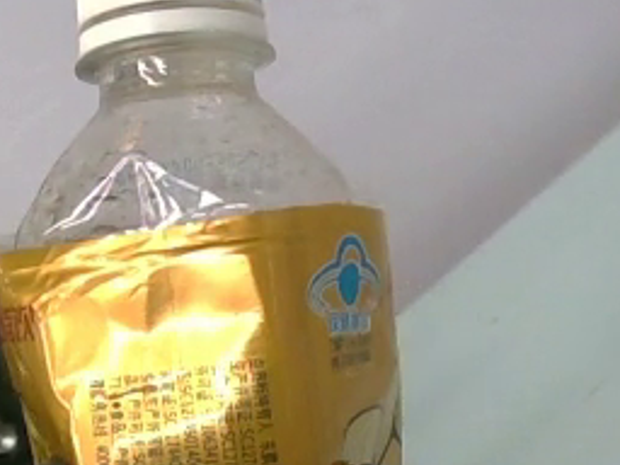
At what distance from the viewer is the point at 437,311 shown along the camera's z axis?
0.831 meters

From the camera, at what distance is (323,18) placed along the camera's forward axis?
840 mm

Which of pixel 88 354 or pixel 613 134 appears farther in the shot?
pixel 613 134

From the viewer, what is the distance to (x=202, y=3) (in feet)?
0.527

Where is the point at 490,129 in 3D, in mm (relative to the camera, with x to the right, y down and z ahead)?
(165, -92, 919)

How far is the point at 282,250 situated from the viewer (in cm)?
13.0

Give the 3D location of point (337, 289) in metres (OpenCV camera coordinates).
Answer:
(0.004, 0.008, 0.137)

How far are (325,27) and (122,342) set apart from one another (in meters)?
0.741

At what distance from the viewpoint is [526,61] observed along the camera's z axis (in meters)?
0.917

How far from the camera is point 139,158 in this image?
0.146 m

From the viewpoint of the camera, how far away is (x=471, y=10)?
0.886 m

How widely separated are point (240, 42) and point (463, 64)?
754 mm

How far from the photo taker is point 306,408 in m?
0.129

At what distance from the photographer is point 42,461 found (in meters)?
0.134

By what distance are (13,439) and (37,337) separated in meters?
0.169

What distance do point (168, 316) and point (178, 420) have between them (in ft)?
0.046

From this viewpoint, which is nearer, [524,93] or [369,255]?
[369,255]

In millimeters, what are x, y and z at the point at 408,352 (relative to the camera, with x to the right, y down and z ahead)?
(82, 103, 810)

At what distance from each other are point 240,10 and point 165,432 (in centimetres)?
7.7
